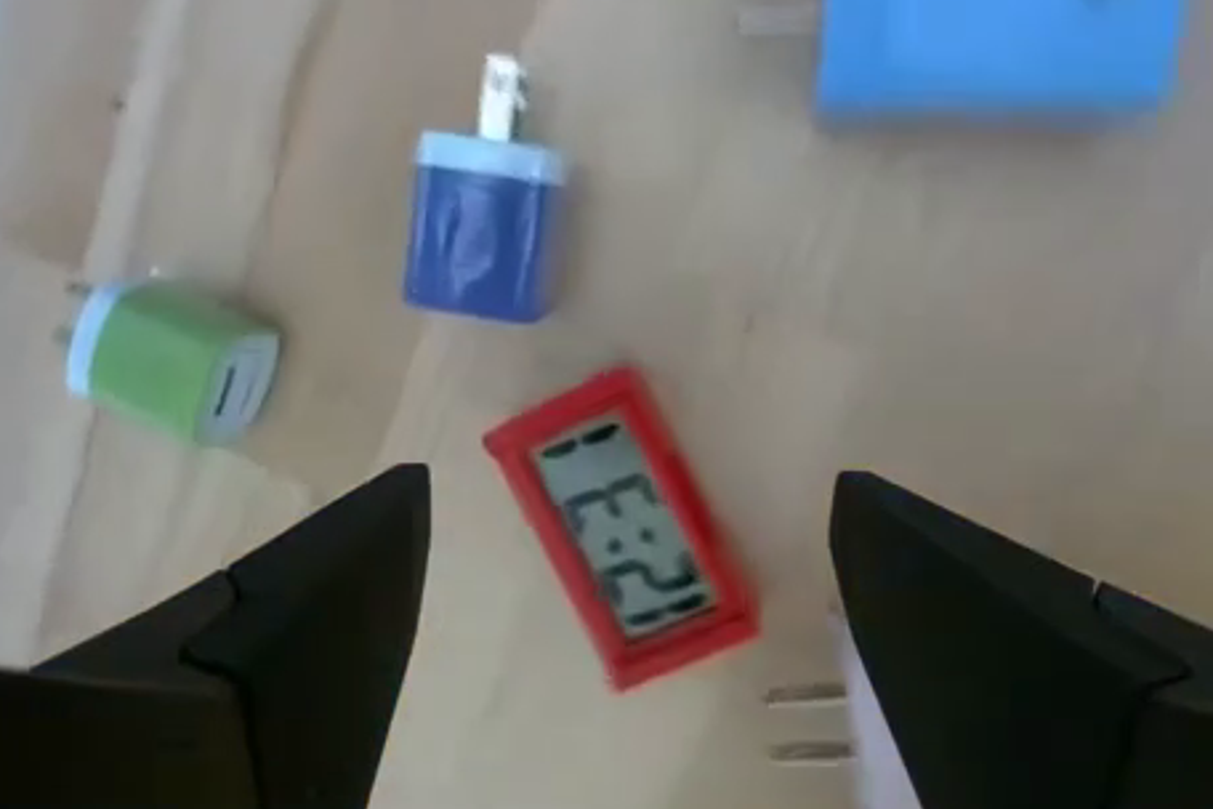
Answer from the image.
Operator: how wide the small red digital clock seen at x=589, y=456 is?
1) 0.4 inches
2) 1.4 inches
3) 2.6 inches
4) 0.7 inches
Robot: 2
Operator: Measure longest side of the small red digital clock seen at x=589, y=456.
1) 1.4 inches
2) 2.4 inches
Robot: 2
